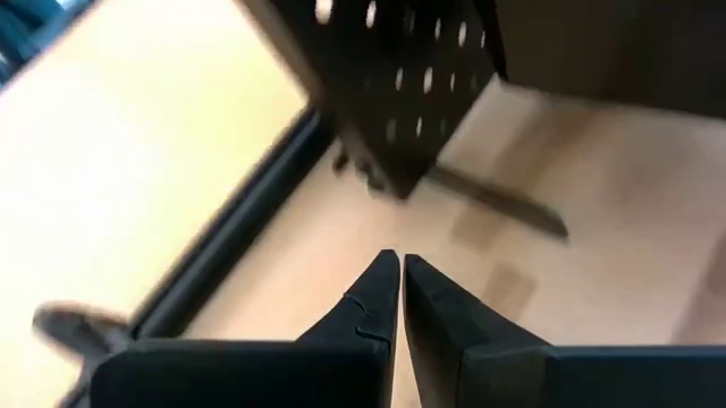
How far back from the lens is the spot at pixel 39,179? Report lengths in inches. Round it. Leave out the unit. -> 15
hey which is further back, the spot at pixel 632,278 or the spot at pixel 24,260 -> spot at pixel 24,260
Need the farther of the spot at pixel 176,296 and the spot at pixel 236,90 from the camera. -> spot at pixel 236,90
Estimate depth: the spot at pixel 195,147. Report lengths in inches. Round it. Leave out the unit. -> 12
Depth of the spot at pixel 276,150 from the viewer? Report lengths in inches. Round it. Leave out the unit. -> 9
Kindly provide the distance between the spot at pixel 632,278 and the spot at pixel 176,296. Report lengths in inches. Round it. Leave out the unit. -> 9
